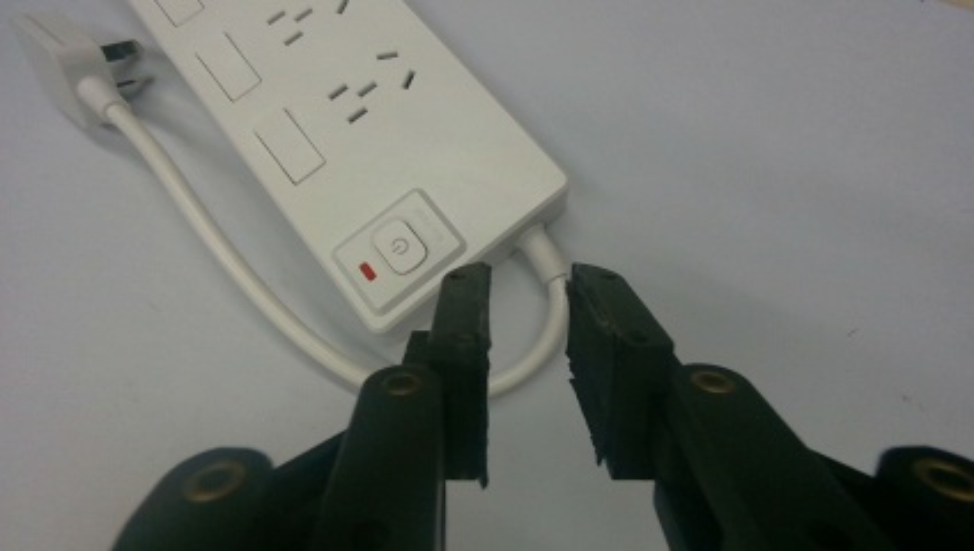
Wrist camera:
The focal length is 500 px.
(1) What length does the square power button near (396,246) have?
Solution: 0.019m
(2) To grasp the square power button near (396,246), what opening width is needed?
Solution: 0.013m
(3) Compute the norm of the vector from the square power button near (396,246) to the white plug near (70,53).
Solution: 0.144m
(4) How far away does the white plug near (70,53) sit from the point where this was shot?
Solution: 0.183m
